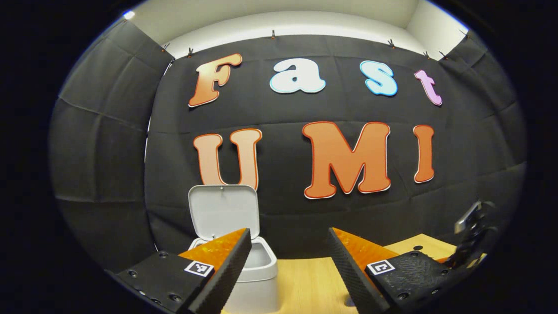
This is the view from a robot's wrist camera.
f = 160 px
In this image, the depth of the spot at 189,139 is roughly 0.672 m.
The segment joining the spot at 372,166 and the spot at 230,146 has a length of 0.584 m.
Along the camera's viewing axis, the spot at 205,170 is 0.644 m out.
